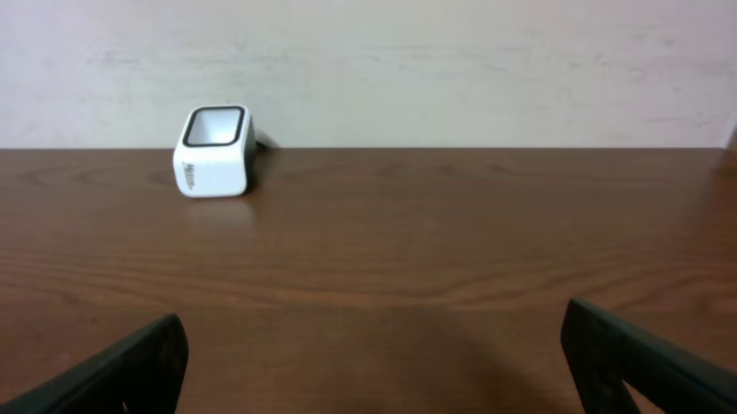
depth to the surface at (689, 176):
20 inches
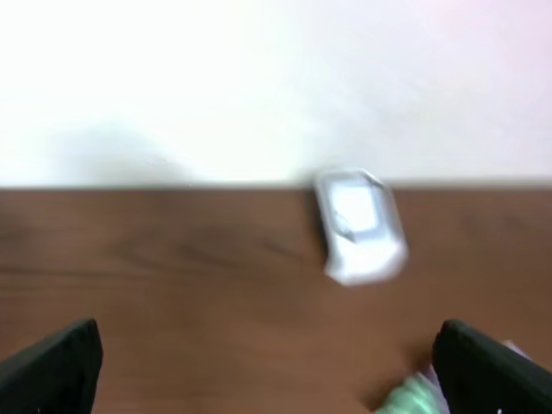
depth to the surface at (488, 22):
16 inches
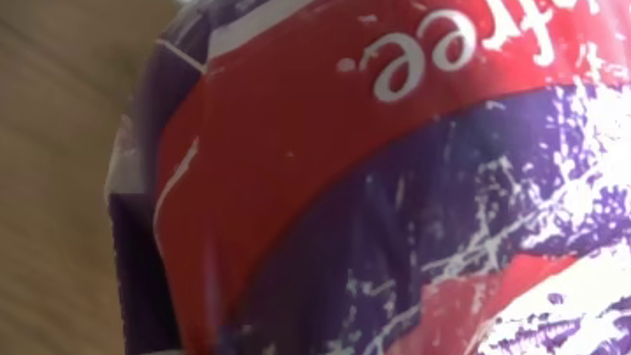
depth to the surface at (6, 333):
15 inches
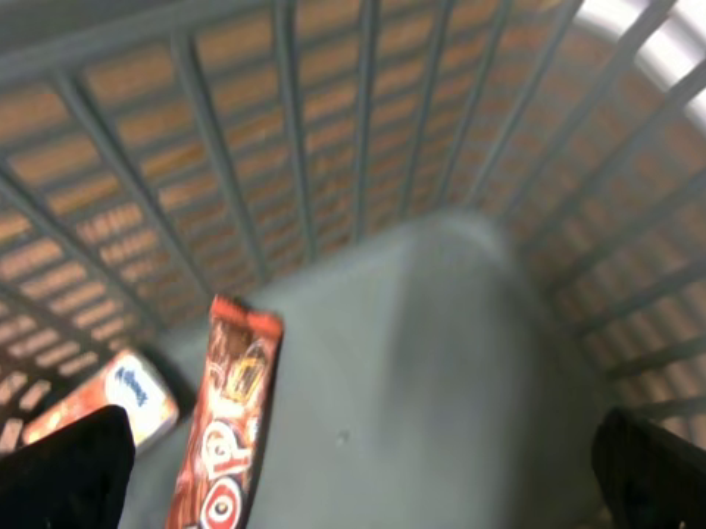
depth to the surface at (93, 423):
3 inches
